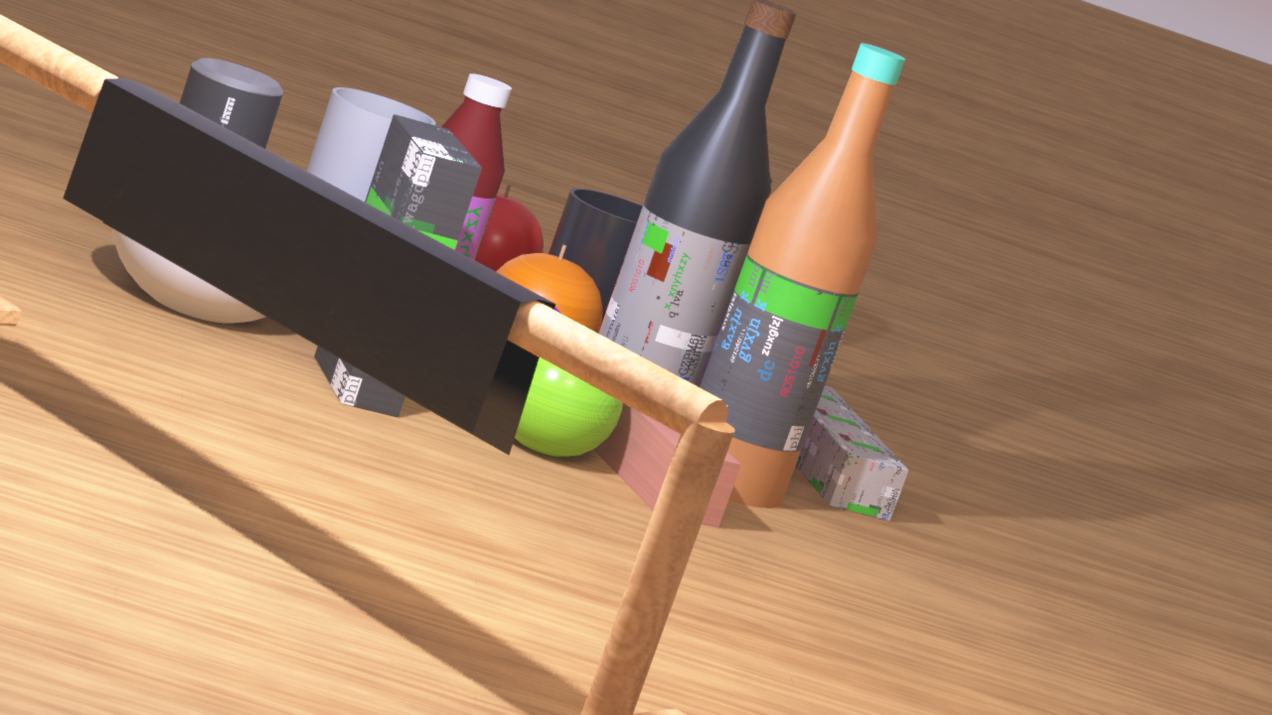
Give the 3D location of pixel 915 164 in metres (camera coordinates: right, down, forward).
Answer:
(0.322, -0.222, 3.818)

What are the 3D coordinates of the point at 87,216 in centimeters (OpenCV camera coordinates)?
(-37.7, -9.7, 228.1)

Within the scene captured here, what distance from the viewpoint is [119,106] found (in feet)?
5.860

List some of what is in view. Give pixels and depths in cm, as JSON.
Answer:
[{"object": "bottle", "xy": [702, 213], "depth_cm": 213.8}]

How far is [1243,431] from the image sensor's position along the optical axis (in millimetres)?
2938

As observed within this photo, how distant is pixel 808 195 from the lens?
209.9 centimetres

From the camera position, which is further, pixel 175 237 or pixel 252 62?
pixel 252 62

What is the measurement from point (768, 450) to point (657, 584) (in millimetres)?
565

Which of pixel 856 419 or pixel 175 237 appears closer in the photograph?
pixel 175 237

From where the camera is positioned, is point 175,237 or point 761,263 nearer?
point 175,237

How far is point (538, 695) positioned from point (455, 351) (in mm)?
178

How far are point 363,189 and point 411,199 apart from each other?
0.363m

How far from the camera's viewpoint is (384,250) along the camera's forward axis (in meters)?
1.670

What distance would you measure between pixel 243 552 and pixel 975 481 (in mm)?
831

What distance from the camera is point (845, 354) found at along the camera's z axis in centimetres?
268.5

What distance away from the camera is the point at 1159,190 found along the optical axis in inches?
170.22

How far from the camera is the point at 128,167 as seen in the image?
5.837 feet

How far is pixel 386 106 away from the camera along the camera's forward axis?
7.984 ft
